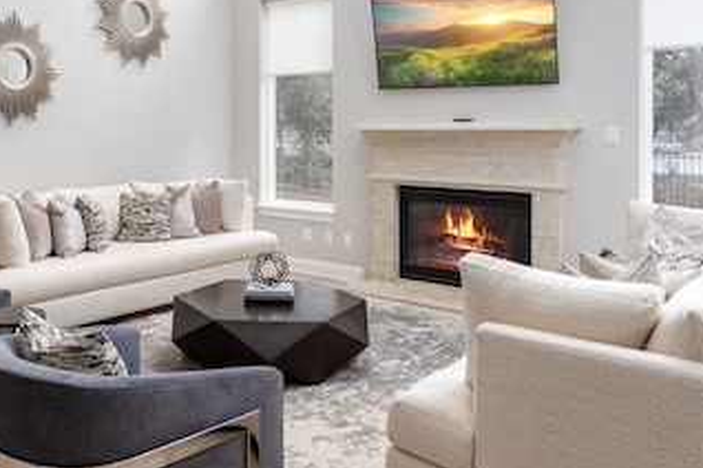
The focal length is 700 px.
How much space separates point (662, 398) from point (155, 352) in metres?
2.99

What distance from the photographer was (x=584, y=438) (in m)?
2.11

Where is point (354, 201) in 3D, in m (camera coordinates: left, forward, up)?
(0.00, 6.43, 0.30)

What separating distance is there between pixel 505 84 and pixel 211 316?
3127mm

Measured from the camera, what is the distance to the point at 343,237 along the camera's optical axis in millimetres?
6528

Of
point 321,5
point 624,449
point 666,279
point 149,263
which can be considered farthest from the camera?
point 321,5

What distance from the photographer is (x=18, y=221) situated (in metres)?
4.34

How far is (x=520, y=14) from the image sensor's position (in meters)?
5.42

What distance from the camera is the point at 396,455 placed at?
8.21 feet

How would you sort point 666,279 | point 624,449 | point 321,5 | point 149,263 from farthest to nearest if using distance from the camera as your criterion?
point 321,5, point 149,263, point 666,279, point 624,449

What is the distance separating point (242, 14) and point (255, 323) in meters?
4.23

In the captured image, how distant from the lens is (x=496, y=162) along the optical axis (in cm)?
566

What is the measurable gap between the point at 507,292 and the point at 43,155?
426 cm

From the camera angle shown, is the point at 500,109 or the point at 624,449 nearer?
the point at 624,449

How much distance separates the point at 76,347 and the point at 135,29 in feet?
15.3

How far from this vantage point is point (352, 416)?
351cm

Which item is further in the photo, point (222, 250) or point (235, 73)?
point (235, 73)

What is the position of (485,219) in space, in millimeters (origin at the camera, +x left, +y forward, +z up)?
(-1025, 5924, 142)

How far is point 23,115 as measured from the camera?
5.10 metres

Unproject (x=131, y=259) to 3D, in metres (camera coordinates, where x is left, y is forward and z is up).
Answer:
(1.56, 4.85, -0.18)

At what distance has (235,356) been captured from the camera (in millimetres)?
3762

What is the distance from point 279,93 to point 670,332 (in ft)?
17.5
